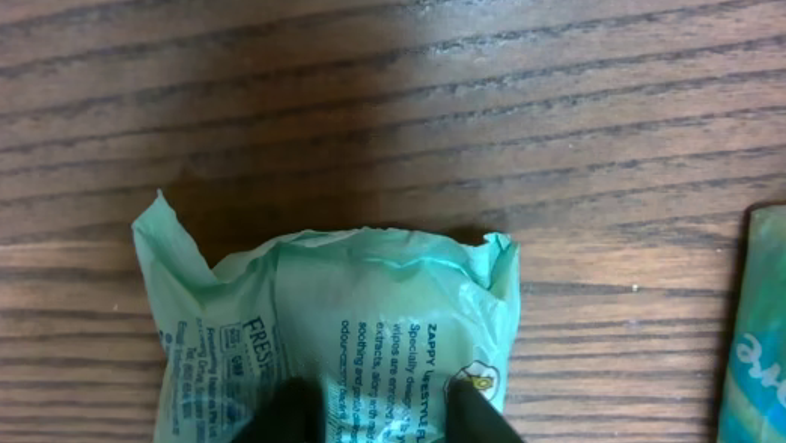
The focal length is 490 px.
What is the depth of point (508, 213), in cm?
10.1
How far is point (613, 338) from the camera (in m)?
0.11
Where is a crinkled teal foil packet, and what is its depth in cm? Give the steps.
Position in the image: (374, 311)
Endpoints: (164, 346), (509, 348)
Size in pixels = √((509 - 164)² + (348 - 346)²) = 345 px
Real size ≈ 6.7 cm
Distance = focal length × real size / size in pixels = 490 × 6.7 / 345 = 9.5 cm
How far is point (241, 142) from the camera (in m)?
0.09
